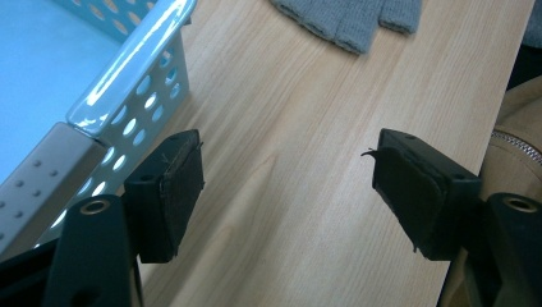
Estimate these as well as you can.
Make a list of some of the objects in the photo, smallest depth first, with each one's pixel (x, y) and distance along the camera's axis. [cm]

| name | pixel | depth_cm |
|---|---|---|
| blue plastic basket | [27, 137] | 14.7 |
| gray knit glove | [350, 24] | 18.7 |
| brown bag with zipper | [513, 159] | 20.2 |

